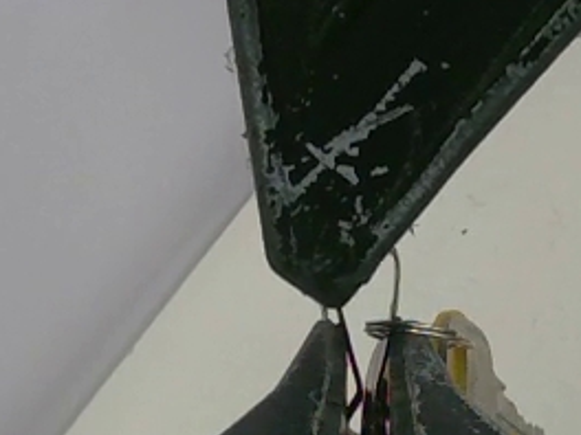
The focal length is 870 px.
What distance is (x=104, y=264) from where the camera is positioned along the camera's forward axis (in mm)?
770

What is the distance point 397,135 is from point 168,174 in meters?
0.701

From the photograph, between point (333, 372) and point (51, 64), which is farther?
point (51, 64)

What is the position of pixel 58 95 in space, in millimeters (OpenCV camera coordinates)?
(-187, -99, 726)

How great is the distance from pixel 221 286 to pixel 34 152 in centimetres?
18.8

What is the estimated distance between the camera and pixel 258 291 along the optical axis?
72.0cm

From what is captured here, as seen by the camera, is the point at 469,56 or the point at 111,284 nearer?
the point at 469,56

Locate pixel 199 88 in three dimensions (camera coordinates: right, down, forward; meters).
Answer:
(-0.083, -0.119, 0.814)

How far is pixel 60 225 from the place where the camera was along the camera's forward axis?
29.16 inches

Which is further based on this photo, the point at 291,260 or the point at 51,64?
the point at 51,64

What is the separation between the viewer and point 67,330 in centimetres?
75.4

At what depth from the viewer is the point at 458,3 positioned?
0.345ft

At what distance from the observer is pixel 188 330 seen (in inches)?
29.05

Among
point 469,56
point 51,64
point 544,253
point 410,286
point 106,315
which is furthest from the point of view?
point 106,315

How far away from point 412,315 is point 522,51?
51.0 centimetres

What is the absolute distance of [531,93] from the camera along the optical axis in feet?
2.303

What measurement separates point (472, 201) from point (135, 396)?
1.033 feet

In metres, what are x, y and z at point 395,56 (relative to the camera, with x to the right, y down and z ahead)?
(0.013, -0.020, 0.109)

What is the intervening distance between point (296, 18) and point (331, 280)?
0.116 feet

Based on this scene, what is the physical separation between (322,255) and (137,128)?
678mm

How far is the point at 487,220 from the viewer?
0.627m

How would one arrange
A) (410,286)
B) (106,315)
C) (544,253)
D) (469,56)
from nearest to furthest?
1. (469,56)
2. (544,253)
3. (410,286)
4. (106,315)

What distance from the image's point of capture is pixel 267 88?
112mm
